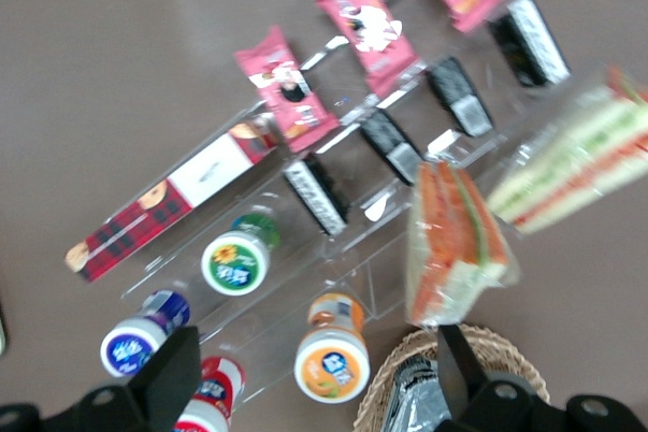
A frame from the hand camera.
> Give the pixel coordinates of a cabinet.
The camera can't see the cabinet from here.
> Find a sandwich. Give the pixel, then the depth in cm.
586,160, 28 cm
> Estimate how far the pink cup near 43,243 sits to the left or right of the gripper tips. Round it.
I can't tell, because I don't see any pink cup.
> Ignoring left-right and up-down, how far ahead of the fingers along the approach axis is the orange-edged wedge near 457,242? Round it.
12 cm
